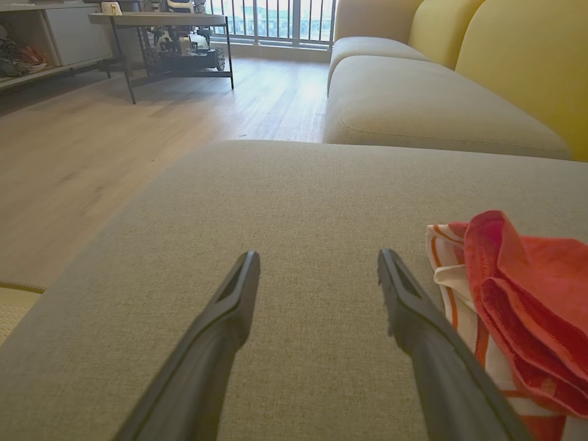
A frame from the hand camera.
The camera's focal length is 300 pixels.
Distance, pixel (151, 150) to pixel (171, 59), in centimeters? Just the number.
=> 148.9
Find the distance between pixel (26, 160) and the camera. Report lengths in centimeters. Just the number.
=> 127.6
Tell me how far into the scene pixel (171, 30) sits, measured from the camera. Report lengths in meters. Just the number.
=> 2.501
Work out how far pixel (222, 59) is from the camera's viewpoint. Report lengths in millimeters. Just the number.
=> 2629
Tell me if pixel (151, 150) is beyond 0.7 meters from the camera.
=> Yep
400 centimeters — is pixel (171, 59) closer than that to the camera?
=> Yep
